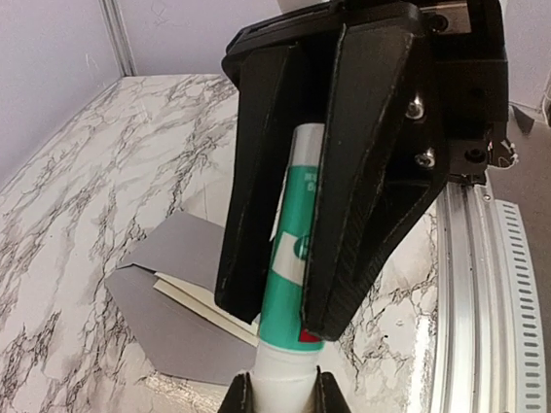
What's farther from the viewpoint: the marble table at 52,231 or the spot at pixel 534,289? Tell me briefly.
The marble table at 52,231 is deeper.
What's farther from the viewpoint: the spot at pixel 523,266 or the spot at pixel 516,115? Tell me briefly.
The spot at pixel 516,115 is deeper.
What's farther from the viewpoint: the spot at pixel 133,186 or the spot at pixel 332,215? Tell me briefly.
The spot at pixel 133,186 is deeper.
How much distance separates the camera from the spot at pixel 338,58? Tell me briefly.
The depth is 7.8 centimeters.
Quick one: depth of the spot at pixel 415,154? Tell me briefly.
9.6 centimeters from the camera.
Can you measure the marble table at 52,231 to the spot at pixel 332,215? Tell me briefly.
approx 45.1 centimeters
